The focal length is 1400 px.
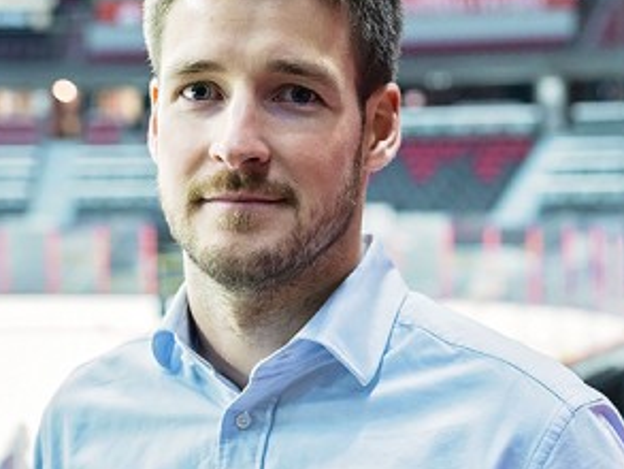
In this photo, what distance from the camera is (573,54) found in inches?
932

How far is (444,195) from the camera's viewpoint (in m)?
21.7

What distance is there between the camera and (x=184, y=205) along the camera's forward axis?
39.9 inches

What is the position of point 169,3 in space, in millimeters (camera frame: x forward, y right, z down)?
(1020, -101, -165)

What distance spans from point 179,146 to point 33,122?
25.0 metres

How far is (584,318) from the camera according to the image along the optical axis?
953 cm

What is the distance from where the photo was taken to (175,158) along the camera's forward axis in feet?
3.35

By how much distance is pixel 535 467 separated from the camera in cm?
89

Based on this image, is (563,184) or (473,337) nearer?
(473,337)

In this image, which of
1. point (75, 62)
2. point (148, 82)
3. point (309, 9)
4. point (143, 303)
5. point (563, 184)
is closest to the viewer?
point (309, 9)

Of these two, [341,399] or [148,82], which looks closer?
[341,399]

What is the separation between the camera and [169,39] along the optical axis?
3.34ft

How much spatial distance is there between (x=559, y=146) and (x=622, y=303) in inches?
517

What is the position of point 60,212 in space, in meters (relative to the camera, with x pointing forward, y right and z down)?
(22.60, -3.94, -0.35)

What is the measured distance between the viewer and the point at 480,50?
80.6 ft

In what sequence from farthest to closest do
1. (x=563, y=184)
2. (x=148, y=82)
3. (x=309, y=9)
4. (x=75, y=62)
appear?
1. (x=75, y=62)
2. (x=563, y=184)
3. (x=148, y=82)
4. (x=309, y=9)

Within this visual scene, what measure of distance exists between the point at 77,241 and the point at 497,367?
1330 cm

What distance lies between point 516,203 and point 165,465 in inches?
803

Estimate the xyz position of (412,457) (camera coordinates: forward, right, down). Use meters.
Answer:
(0.93, 0.07, 0.15)

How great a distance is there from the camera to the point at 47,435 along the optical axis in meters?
1.15

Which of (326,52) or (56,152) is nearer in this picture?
(326,52)

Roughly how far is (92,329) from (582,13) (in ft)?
51.8

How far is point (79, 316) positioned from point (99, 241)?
2028 mm
